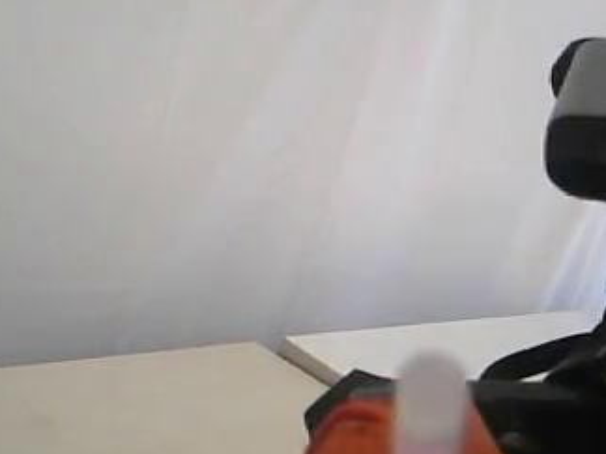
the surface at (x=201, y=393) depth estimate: 99.8 cm.
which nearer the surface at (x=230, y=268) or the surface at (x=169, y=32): The surface at (x=169, y=32).
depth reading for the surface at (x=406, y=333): 143.2 cm.
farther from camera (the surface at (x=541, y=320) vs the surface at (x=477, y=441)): The surface at (x=541, y=320).
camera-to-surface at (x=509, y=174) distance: 154.1 cm.
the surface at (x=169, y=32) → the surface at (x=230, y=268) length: 32.6 cm.
